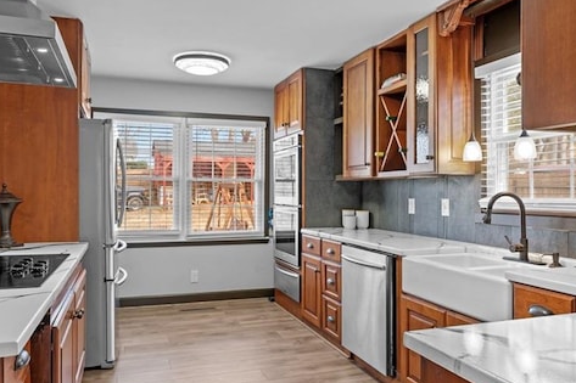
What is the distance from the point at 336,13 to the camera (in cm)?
294

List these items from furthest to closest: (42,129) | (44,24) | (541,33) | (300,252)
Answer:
(300,252), (42,129), (44,24), (541,33)

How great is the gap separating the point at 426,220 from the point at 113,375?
8.30ft

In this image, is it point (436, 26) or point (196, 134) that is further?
point (196, 134)

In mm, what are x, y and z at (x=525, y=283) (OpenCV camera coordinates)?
(958, 375, 1847)

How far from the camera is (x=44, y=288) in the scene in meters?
1.51

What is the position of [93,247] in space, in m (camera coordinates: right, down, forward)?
(-1.34, 0.38, 2.93)

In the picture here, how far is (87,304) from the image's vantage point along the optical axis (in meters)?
2.85

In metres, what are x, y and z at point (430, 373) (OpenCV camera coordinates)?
(0.31, 0.40, 0.99)

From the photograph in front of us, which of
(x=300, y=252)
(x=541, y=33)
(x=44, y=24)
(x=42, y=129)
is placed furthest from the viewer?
(x=300, y=252)

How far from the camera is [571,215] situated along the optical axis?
93.1 inches

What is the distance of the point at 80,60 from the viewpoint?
9.88ft

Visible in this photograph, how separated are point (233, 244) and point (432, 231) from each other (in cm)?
232

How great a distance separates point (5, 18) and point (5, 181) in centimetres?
154

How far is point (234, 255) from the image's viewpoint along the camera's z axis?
195 inches

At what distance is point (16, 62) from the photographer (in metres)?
2.03

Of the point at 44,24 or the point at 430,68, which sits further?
the point at 430,68

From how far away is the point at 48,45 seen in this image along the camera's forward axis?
1.81 meters

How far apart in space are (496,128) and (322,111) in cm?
177

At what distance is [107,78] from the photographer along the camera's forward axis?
14.8 ft

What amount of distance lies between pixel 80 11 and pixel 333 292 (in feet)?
8.94

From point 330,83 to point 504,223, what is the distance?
2249 millimetres

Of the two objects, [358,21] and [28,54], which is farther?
[358,21]
